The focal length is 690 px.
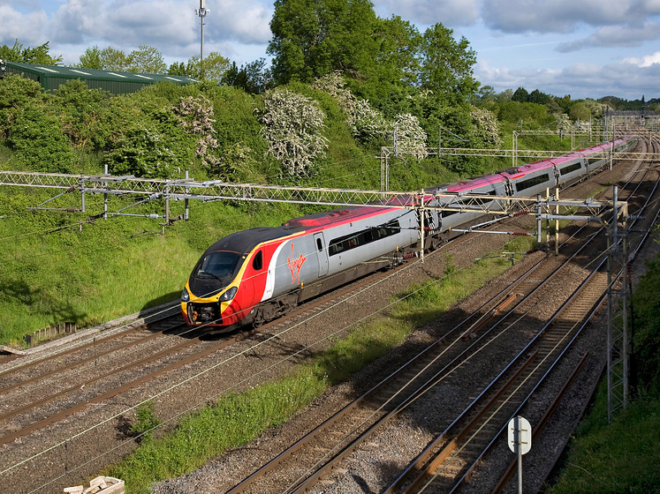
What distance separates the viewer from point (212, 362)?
1876 centimetres

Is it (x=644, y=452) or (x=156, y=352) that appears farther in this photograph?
(x=156, y=352)

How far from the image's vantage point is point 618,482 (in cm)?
1160

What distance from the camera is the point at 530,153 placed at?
5837cm

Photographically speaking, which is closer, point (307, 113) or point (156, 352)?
point (156, 352)

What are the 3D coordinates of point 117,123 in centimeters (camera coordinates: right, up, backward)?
(-1111, 650, -3566)

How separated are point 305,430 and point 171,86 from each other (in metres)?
29.3

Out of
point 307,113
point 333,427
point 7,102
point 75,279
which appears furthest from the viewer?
point 307,113

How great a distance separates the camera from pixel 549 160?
4477cm

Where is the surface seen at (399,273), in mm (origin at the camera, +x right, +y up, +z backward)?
(2813, -1087, -27711)

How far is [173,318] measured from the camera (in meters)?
23.9

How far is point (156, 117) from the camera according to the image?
36207 mm

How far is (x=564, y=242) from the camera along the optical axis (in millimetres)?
33799

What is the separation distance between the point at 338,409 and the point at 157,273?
45.1 ft

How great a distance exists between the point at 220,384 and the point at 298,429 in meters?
2.95

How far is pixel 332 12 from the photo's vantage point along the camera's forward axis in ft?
161

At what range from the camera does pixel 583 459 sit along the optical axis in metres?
12.9

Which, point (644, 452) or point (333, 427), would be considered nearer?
point (644, 452)

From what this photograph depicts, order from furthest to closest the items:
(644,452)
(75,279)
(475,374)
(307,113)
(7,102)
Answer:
(307,113), (7,102), (75,279), (475,374), (644,452)

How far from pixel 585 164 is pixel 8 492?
153 ft

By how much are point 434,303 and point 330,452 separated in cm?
1158

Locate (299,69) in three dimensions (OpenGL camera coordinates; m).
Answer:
(-2.21, 13.10, -50.40)

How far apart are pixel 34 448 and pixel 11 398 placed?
335 cm
